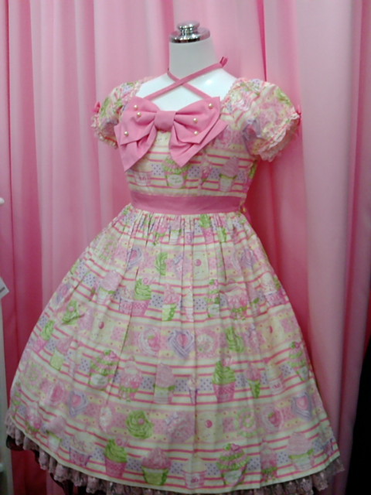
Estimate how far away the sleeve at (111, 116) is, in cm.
129.5
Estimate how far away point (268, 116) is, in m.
1.050
